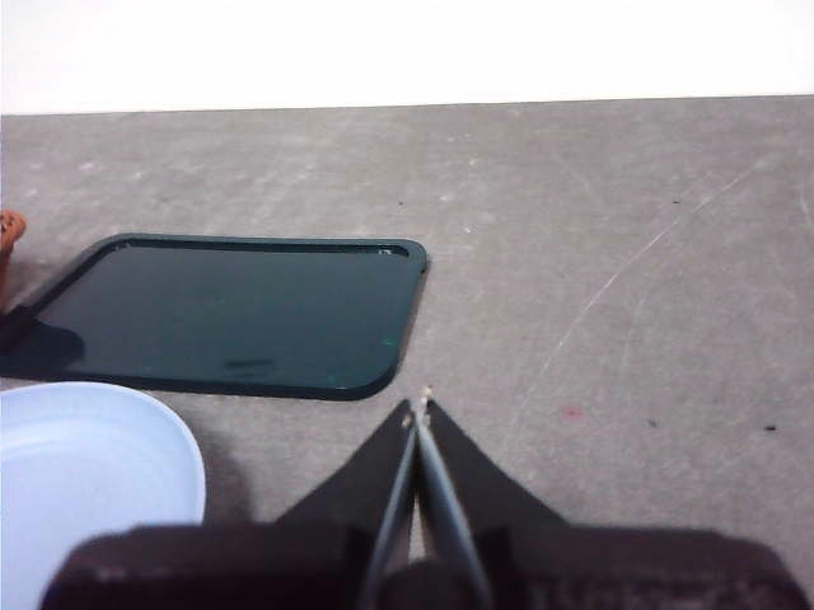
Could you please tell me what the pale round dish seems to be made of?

Probably plastic

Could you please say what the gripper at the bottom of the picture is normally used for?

Grasping and picking up objects

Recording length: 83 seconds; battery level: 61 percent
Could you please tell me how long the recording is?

The recording is 83 seconds long.

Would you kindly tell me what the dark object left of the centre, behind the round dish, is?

It is a flat, dark rectangular tray with rounded corners.

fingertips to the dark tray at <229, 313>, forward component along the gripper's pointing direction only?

roughly 23.6 cm

